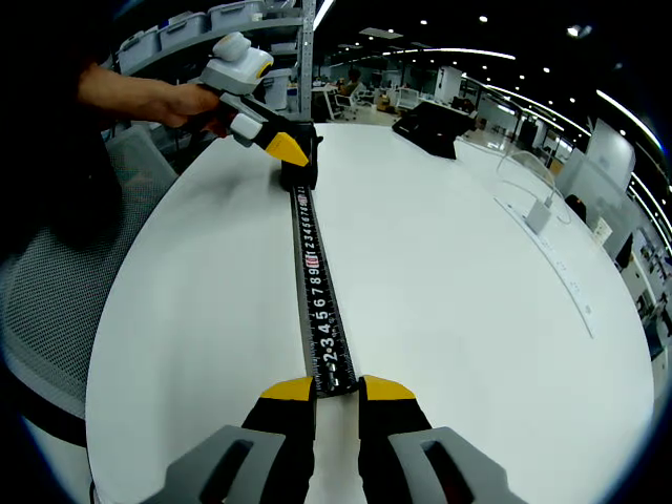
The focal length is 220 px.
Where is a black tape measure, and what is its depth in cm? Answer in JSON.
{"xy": [326, 341], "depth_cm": 12.8}
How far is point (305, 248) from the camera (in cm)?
18.8
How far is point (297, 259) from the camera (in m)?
0.185
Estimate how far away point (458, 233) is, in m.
0.235
